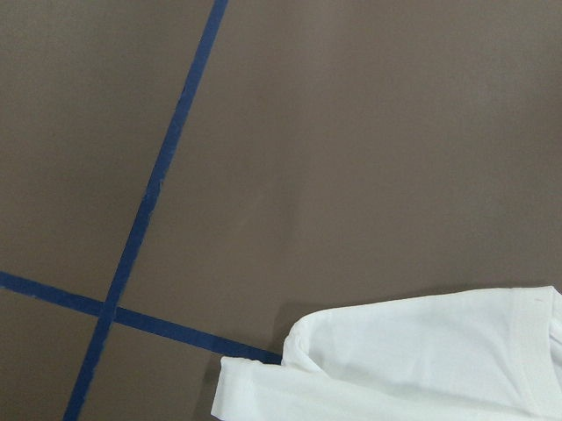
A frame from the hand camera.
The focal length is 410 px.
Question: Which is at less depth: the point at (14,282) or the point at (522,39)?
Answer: the point at (14,282)

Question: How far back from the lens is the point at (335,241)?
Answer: 28.0 centimetres

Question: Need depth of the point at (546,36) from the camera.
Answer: 31.5 centimetres

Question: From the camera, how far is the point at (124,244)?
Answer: 27.5 centimetres

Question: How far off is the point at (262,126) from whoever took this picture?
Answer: 29.3 centimetres

